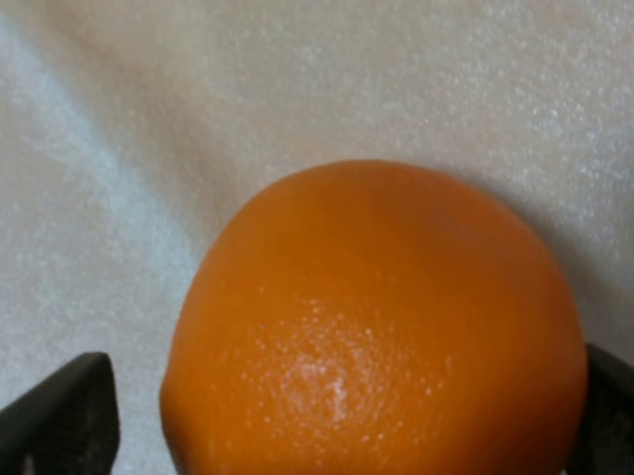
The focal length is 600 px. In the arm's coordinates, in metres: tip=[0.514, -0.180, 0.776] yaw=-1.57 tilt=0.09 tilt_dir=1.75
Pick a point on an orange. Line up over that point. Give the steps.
Orange: pixel (379, 324)
Where the gripper would land: (337, 291)
Offset right in the image ≈ 0.007 m
Offset up in the image ≈ 0.028 m (measured parallel to the ground, though from here the point appears below the landing spot)
Image right, in the arm's axes = (cos(yaw), sin(yaw)) = (cos(-1.57), sin(-1.57)) = (0.001, -1.000)
Image up, in the arm's axes = (-sin(yaw), cos(yaw)) = (1.000, 0.001)
Move = offset right · image right + offset up · image up = 0.007 · (0.001, -1.000) + 0.028 · (1.000, 0.001) = (0.028, -0.007) m
New position = tip + move = (0.514, -0.180) + (0.028, -0.007) = (0.542, -0.187) m
Distance to move = √(0.028² + (-0.007)²) = 0.029 m
Already lined up (within 0.02 m)? 0.029 ≥ 0.02, so no
